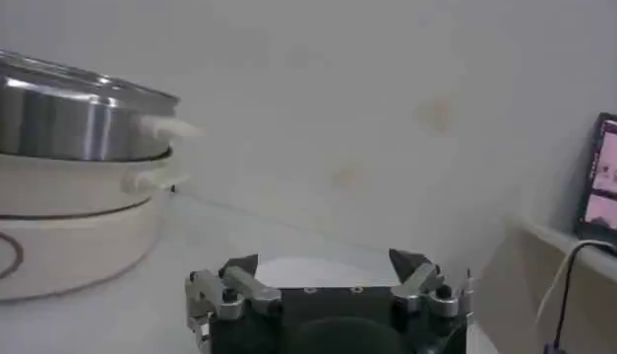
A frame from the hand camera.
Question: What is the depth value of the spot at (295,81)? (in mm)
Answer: The spot at (295,81) sits about 660 mm away.

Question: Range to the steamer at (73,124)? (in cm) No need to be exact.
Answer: Estimated at 29 cm.

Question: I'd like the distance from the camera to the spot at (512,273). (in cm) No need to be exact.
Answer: About 70 cm from the camera.

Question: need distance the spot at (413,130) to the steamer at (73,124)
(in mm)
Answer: Approximately 569 mm.

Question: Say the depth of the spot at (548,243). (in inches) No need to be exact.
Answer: 23 in or so.

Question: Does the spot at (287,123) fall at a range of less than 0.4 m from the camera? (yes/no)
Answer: No.

